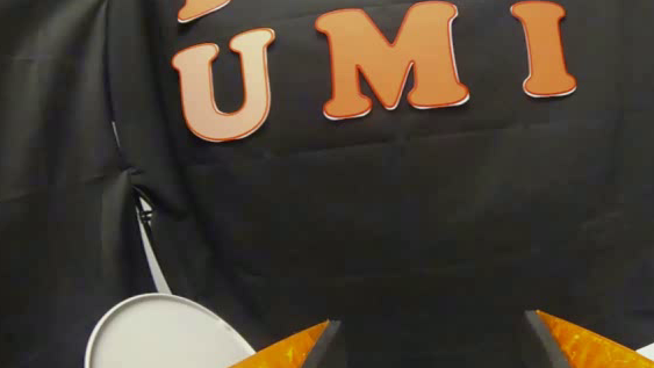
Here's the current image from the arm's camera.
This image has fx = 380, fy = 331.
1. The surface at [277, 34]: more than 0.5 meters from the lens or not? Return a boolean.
True
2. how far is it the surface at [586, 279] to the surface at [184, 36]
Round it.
roughly 1.59 meters
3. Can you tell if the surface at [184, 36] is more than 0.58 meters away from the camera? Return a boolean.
True
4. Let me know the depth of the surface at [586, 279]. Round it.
I'd say 0.98 meters.
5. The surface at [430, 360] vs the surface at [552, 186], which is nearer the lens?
Pretty sure it's the surface at [552, 186].
